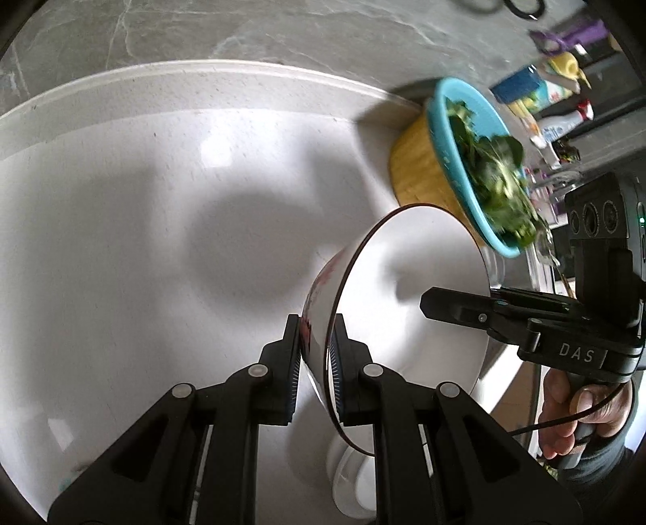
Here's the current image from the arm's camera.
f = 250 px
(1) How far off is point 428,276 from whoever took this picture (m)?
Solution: Estimated at 0.148 m.
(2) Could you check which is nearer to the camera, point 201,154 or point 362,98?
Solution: Point 201,154 is closer.
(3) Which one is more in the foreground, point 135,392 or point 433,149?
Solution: The nearer one is point 135,392.
